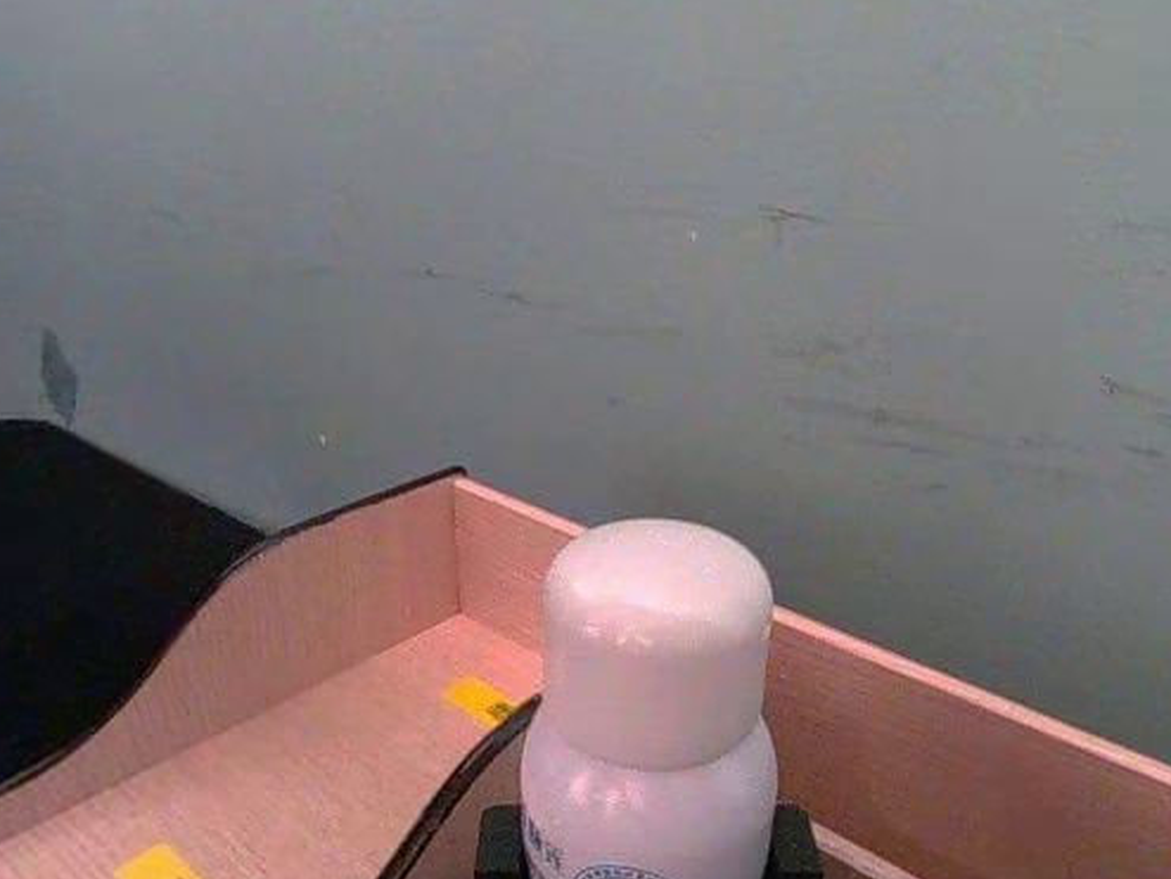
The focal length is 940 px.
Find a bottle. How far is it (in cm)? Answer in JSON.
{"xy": [645, 752], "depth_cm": 13.3}
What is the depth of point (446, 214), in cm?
39.3
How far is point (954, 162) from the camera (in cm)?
26.1
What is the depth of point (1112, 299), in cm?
24.9
